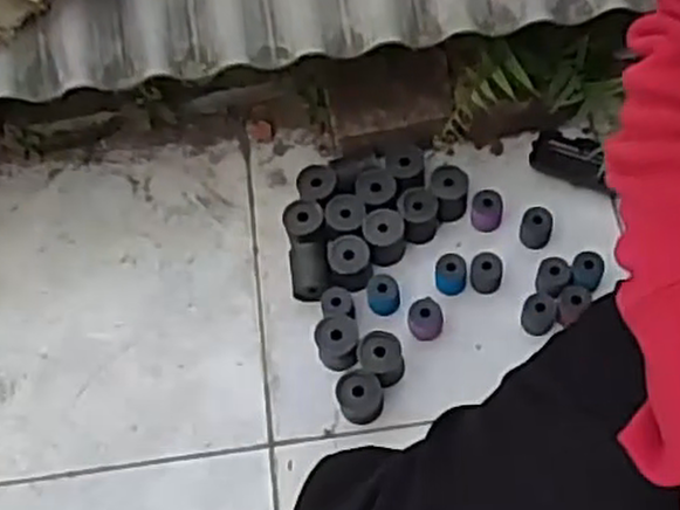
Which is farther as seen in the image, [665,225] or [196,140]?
[196,140]

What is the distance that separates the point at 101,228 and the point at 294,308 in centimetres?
24.8

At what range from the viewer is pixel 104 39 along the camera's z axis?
87.8 centimetres

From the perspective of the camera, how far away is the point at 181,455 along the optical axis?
88.1 cm

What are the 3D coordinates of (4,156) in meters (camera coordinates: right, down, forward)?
(-0.402, -0.118, 1.089)

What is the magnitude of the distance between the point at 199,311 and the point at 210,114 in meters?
0.26

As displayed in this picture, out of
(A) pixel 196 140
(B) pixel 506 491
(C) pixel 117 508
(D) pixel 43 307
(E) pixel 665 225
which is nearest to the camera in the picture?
(E) pixel 665 225

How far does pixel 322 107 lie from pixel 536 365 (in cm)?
67.7

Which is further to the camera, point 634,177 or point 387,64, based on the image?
point 387,64

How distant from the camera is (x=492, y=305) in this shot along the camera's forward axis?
940 millimetres

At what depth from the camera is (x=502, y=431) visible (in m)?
0.36

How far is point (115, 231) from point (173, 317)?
135mm

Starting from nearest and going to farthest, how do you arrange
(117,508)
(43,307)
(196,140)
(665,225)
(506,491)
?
1. (665,225)
2. (506,491)
3. (117,508)
4. (43,307)
5. (196,140)

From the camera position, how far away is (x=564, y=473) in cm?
34.0

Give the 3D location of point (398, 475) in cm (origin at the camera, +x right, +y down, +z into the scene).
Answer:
(2.4, 9.1, 35.8)

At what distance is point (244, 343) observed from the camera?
0.93m

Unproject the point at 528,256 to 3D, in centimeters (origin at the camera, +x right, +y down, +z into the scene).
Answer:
(20.5, 0.2, 95.1)

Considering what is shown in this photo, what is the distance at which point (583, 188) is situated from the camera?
969mm

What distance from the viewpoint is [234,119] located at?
42.50 inches

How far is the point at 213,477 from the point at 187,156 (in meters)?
0.38

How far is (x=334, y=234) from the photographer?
93.6cm

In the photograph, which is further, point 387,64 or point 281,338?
point 387,64

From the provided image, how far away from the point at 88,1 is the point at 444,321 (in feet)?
1.57
